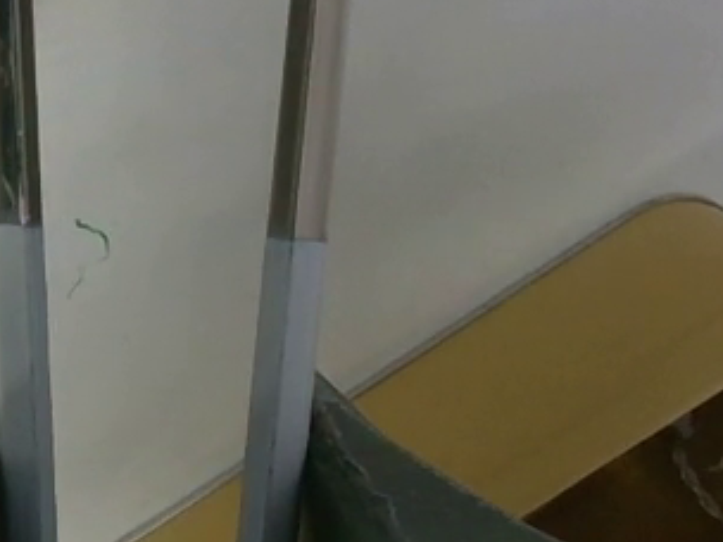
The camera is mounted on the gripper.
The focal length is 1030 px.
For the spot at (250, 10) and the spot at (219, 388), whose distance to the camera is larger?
the spot at (219, 388)
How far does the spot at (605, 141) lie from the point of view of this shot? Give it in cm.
around 24.1 centimeters
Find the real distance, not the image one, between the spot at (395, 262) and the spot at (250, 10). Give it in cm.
around 6.7 centimeters
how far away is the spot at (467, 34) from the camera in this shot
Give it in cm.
around 22.0 centimeters
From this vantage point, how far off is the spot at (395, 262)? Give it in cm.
around 23.6 centimeters
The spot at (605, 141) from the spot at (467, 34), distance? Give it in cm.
around 4.3 centimeters
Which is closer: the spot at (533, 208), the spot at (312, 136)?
the spot at (312, 136)
